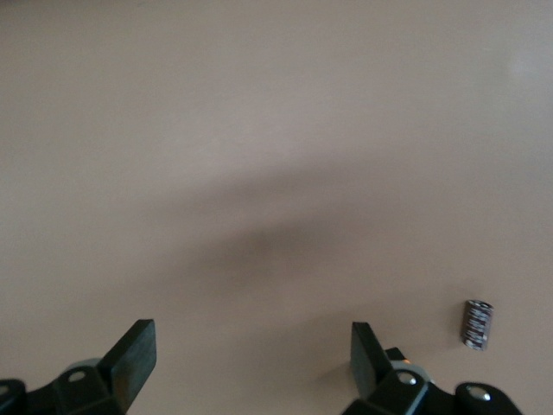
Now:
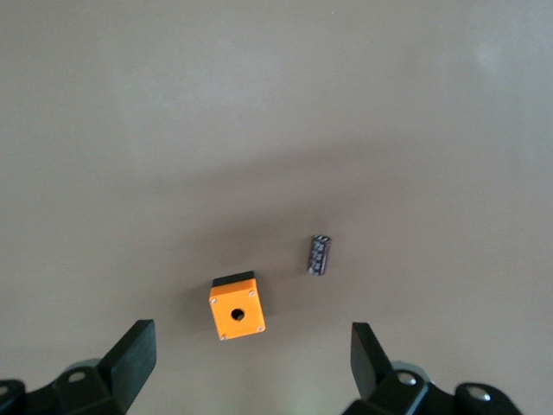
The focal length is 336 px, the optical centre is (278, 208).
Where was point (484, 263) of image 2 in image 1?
out of view
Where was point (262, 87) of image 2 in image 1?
[411, 137]
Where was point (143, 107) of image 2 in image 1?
[278, 168]
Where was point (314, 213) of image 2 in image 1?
[468, 275]
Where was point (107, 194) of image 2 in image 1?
[235, 268]
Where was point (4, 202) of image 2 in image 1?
[122, 284]
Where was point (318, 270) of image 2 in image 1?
[480, 344]
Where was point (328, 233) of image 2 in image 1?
[485, 299]
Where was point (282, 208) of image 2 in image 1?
[432, 272]
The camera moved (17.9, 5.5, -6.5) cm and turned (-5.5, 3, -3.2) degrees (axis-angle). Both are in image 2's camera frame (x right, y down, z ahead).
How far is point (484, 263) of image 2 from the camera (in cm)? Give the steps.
Same point in image 1: out of view, so can't triangulate
Depth ≈ 61.6 cm
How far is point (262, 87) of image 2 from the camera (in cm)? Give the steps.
Same point in image 1: (411, 137)
Lens distortion: small
Without the rotation = (411, 137) rotated by (5.5, -3, 3.2) degrees = (399, 111)
Disparity in x = 399 - 262 = 137 px
Pixels from centre = 399 - 278 = 121 px
Depth = (focal length * move right - pixels from centre * move ahead) / disparity = (336 * 17.9 - 121 * (-6.5)) / 137 = (6014.4 - (-786.5)) / 137 = 6800.9 / 137 = 49.6 cm
